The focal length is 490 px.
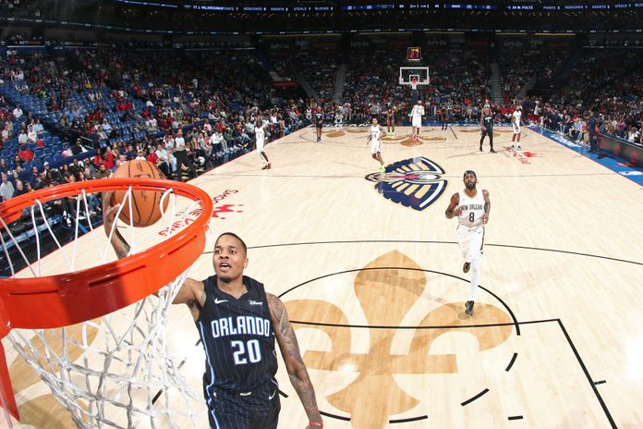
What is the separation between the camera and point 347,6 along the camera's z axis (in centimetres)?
3393

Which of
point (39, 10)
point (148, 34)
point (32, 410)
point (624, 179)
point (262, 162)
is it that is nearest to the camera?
point (32, 410)

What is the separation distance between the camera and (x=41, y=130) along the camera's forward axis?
14.0 metres

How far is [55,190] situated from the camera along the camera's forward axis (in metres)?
3.22

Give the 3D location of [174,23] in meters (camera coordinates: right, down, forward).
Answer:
(-9.47, -12.26, 31.21)

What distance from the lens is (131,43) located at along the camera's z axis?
29.7 metres

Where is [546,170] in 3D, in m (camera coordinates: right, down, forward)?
(6.50, -1.27, 14.33)

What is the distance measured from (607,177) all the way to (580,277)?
25.4ft

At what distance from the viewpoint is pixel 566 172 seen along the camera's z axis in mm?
14059

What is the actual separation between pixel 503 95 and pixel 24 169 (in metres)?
29.7

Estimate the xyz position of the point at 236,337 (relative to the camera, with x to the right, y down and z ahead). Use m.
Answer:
(-0.48, 0.69, 2.75)

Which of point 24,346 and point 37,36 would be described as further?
point 37,36

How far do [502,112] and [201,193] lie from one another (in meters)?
27.3

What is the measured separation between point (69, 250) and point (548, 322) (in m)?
7.63

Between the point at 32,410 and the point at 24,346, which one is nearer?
the point at 24,346

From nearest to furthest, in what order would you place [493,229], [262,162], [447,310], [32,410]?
[32,410], [447,310], [493,229], [262,162]

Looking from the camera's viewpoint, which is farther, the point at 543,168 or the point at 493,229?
the point at 543,168

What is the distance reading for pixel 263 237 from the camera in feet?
29.7

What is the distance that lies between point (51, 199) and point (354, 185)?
991cm

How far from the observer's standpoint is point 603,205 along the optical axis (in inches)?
420

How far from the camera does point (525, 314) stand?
19.9ft

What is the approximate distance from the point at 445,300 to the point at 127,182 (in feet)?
14.5

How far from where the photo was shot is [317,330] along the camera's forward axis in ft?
19.0
